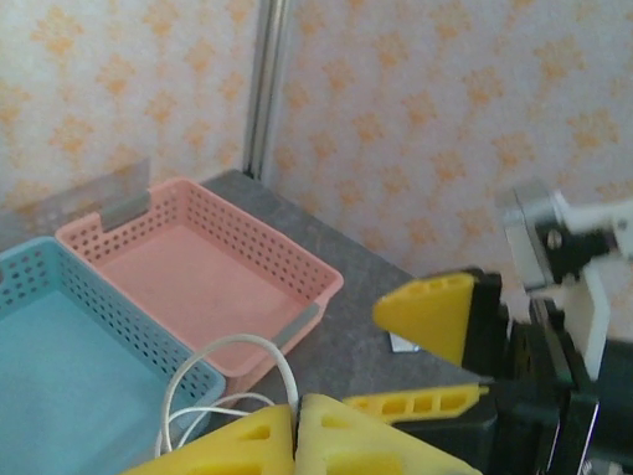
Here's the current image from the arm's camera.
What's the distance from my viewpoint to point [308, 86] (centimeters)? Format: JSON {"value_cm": 80.6}
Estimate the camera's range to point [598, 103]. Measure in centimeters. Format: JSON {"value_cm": 58.5}
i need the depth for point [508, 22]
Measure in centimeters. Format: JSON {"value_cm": 60.3}
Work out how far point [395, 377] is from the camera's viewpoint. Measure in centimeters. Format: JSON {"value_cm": 60.6}
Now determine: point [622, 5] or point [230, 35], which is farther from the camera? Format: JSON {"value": "point [230, 35]"}
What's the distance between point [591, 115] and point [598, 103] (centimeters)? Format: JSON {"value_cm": 1.6}
